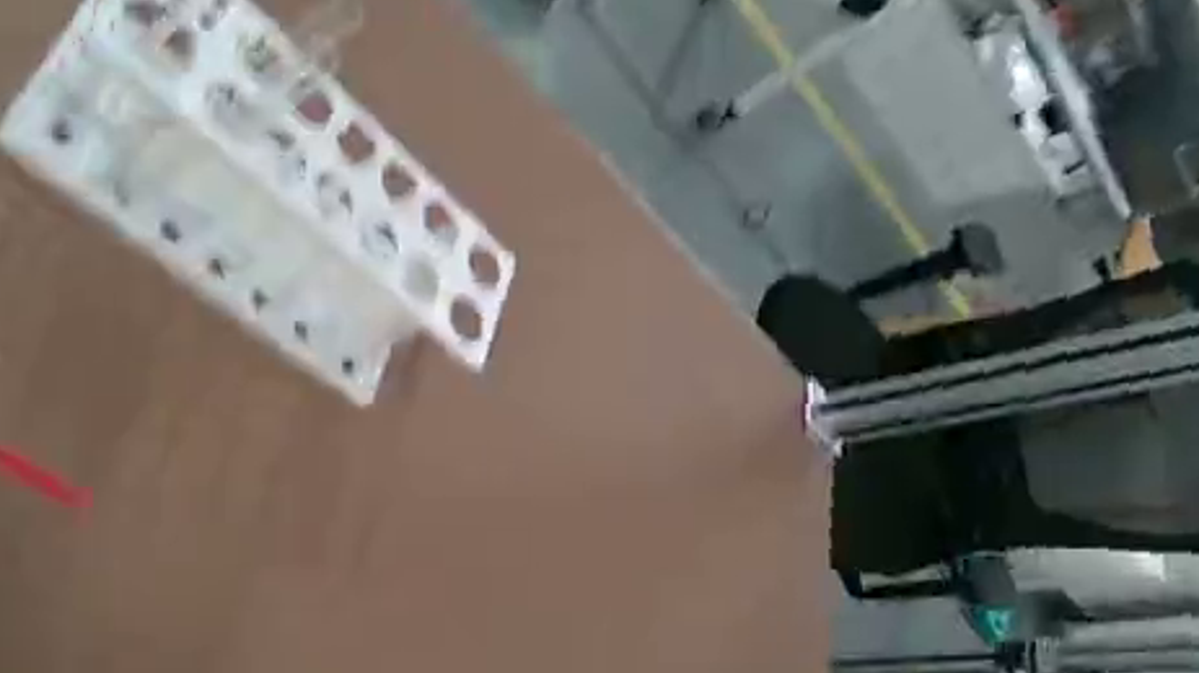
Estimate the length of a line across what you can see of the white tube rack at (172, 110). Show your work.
Physical size ≈ 12.1 cm
Opposite edges: (189, 287), (356, 103)
Size in pixels = √((356 − 189)² + (287 − 103)²) = 248 px
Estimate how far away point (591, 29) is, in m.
2.241
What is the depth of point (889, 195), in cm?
339.9
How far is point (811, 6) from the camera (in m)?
3.189
